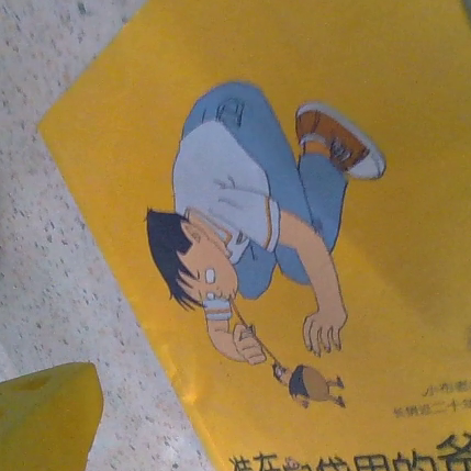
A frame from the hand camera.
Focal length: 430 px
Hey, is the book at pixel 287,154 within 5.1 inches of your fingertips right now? yes
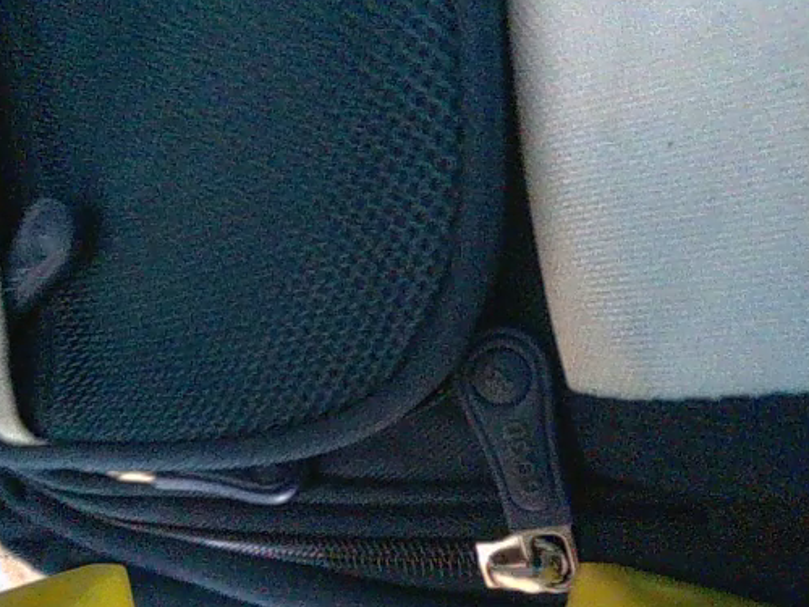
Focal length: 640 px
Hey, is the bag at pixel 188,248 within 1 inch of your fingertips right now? no
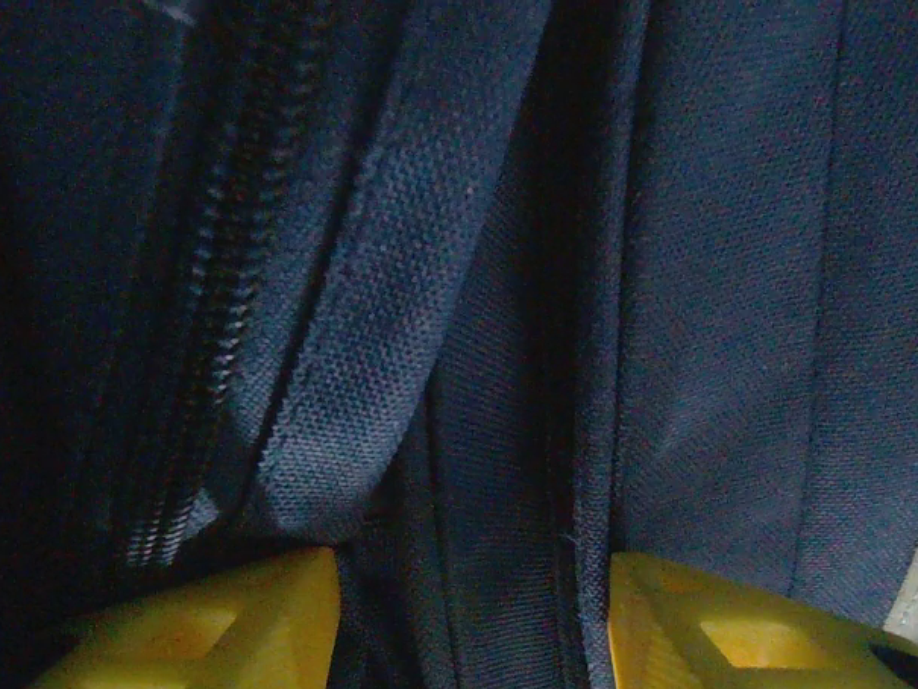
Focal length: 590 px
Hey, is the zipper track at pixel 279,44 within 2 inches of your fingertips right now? no
